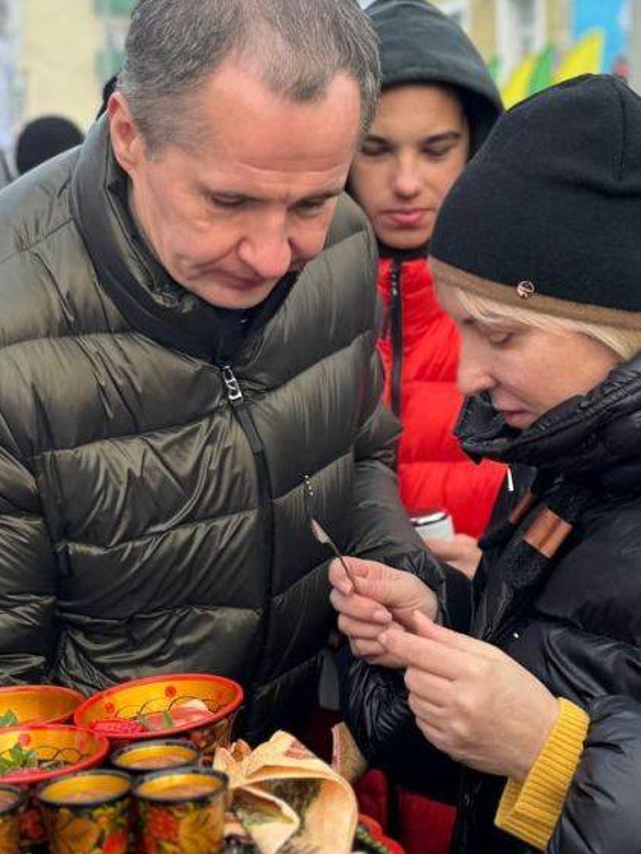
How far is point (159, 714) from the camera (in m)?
1.641
